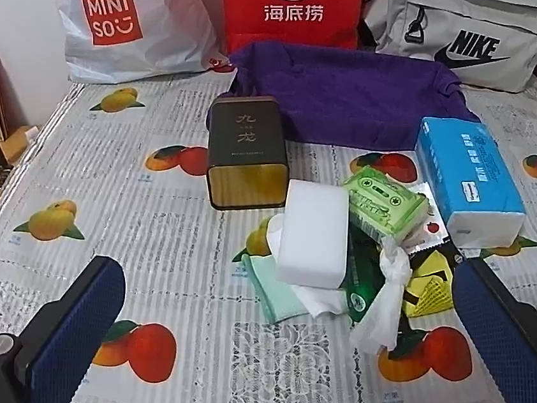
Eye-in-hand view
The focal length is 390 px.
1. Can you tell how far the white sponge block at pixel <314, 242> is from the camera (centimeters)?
Somewhere near 28cm.
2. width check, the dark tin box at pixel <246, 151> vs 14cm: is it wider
no
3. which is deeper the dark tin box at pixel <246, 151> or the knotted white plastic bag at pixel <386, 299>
The dark tin box is deeper.
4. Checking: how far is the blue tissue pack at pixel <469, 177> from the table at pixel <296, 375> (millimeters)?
About 252mm apart.
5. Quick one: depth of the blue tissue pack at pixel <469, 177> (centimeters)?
About 37cm.
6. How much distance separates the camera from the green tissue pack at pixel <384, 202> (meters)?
Roughly 0.33m.
